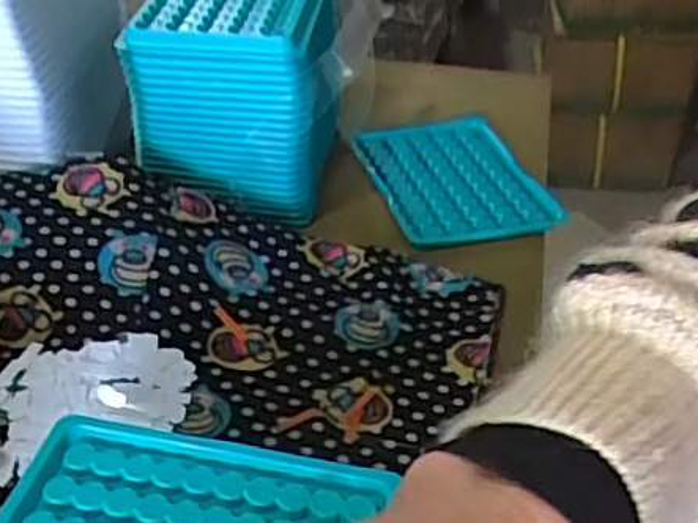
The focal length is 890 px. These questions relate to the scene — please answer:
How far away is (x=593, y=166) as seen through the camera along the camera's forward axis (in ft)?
6.533

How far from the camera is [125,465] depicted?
31.8cm

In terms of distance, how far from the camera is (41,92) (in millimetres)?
443

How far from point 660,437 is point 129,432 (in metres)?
0.189

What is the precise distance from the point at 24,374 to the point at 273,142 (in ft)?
0.568

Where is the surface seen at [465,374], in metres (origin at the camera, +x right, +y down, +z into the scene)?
(0.052, 0.050, 0.398)

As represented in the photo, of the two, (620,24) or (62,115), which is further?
(620,24)

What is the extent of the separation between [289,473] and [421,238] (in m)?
0.203

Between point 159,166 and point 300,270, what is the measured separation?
10.6 centimetres

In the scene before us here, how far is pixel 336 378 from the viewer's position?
39.1 centimetres

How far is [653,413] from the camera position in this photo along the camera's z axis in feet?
0.779

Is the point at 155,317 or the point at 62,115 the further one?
the point at 62,115

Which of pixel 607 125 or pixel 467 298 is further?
pixel 607 125

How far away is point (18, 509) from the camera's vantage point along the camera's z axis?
301 millimetres

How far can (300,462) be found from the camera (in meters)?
0.319

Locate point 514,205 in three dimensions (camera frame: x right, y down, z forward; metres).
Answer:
(0.096, -0.033, 0.525)

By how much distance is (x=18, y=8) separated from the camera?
418 millimetres

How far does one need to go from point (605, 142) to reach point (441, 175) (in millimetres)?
1500

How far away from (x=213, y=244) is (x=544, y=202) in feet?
0.647

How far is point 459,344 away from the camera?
1.361 ft

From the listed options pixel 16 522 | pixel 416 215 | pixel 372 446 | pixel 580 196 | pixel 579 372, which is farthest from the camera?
pixel 580 196

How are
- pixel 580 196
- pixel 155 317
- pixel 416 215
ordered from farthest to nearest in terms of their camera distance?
pixel 580 196
pixel 416 215
pixel 155 317

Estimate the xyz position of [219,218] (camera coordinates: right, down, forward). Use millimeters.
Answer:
(-66, -22, 457)
